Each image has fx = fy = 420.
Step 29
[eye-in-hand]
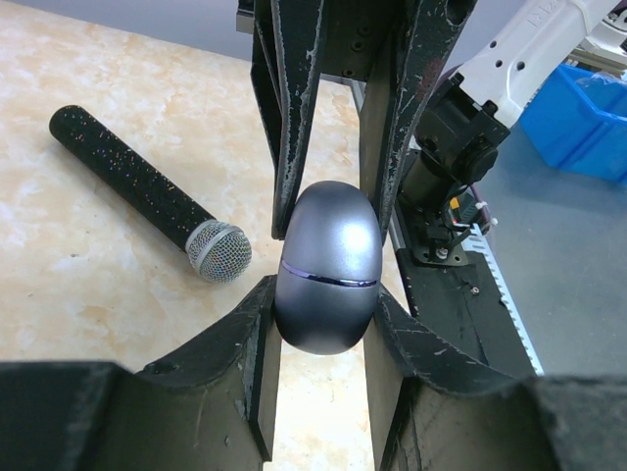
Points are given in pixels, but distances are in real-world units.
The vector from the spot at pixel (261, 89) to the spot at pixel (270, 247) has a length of 25.4 centimeters.
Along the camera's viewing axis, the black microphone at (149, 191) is 36.6 centimeters out.
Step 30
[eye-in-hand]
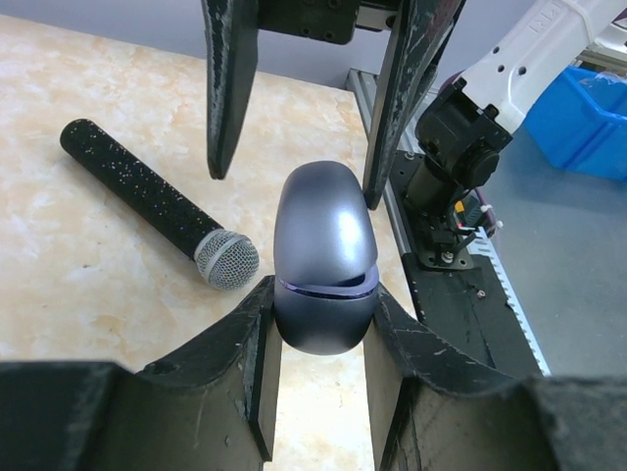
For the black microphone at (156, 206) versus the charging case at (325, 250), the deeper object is the black microphone.
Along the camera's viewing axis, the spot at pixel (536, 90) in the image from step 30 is 39.0 centimeters out.
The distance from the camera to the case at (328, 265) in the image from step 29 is 10.8 centimeters.
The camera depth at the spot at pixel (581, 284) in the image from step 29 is 52.3 centimeters.
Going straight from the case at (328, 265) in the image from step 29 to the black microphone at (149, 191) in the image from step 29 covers 30.0 centimeters.
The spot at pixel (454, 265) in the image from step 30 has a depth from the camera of 46.7 centimeters.
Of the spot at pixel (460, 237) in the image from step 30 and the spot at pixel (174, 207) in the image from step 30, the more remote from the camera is the spot at pixel (460, 237) in the image from step 30.
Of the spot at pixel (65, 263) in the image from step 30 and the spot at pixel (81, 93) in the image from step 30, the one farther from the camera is the spot at pixel (81, 93) in the image from step 30.
